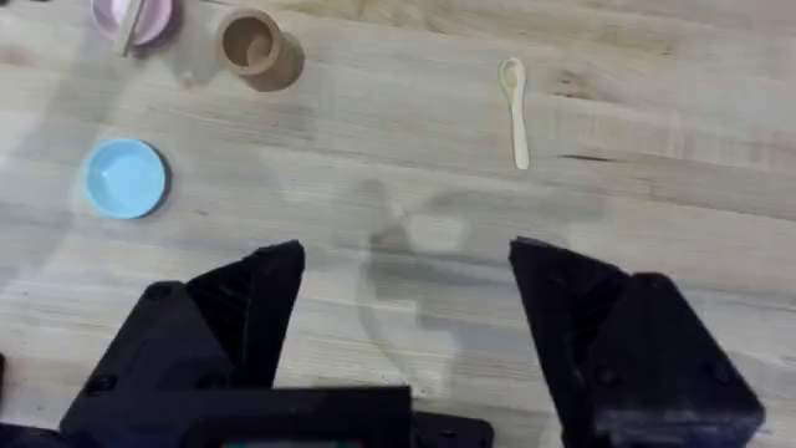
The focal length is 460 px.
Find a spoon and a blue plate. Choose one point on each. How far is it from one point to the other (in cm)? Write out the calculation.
Spoon: at (516, 110), depth ≈ 45.6 cm
Blue plate: at (126, 177), depth ≈ 45.0 cm
Difference in the image plane ≈ 39.4 cm
Depth difference = 45.6 − 45.0 = 0.6 cm
Distance = √(difference in the image plane² + depth difference²) = √(39.4² + 0.6²) = 39.4 cm
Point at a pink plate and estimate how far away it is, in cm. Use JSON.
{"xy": [152, 19], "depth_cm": 44.5}
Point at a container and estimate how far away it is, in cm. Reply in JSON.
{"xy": [255, 49], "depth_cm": 43.5}
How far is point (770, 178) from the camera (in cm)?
46.2
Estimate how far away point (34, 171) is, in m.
0.452
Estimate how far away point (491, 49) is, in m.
0.456
